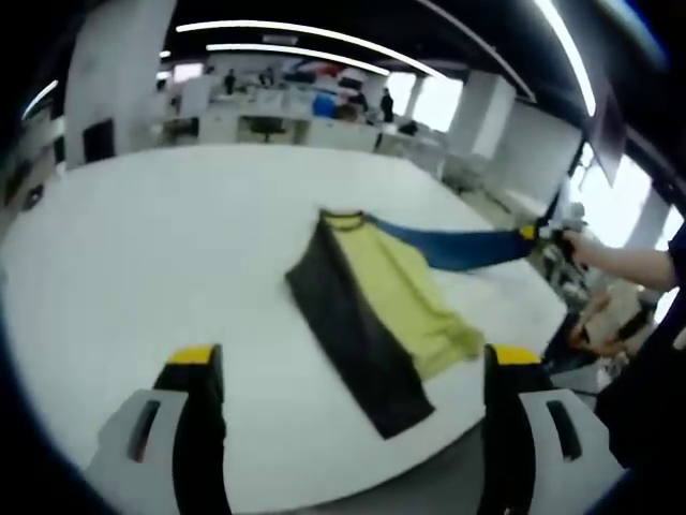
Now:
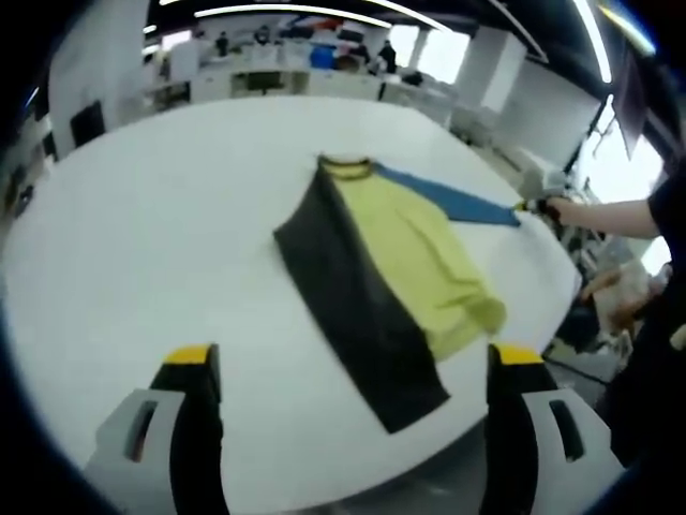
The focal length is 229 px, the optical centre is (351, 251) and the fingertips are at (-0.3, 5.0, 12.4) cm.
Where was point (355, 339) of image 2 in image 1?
[353, 362]
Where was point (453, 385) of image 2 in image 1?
[438, 400]
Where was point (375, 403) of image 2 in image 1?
[372, 414]
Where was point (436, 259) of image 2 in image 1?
[419, 297]
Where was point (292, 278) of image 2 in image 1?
[299, 312]
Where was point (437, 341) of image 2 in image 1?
[422, 364]
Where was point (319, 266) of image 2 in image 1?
[324, 303]
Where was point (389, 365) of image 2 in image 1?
[382, 382]
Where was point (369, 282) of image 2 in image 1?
[363, 315]
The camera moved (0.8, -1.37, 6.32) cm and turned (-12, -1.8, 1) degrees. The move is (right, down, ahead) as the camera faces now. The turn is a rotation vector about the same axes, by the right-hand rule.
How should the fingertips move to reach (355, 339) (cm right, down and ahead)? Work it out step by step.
In image 1: (353, 362)
Lens distortion: too large to triangulate
Depth by eye ≈ 23.8 cm
Right of the camera ≈ 0.4 cm
Down from the camera ≈ 9.7 cm
Offset = (right, down, depth) - fingertips = (0.4, 9.7, 23.8) - (-0.3, 5.0, 12.4) = (0.7, 4.7, 11.4) cm
Between the fingers? no
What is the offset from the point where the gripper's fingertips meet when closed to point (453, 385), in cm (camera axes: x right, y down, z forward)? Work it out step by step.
In image 1: (438, 400)
Lens distortion: too large to triangulate
Depth by eye ≈ 23.0 cm
Right of the camera ≈ 12.8 cm
Down from the camera ≈ 16.8 cm
Offset = (right, down, depth) - fingertips = (12.8, 16.8, 23.0) - (-0.3, 5.0, 12.4) = (13.1, 11.8, 10.6) cm
Between the fingers? no
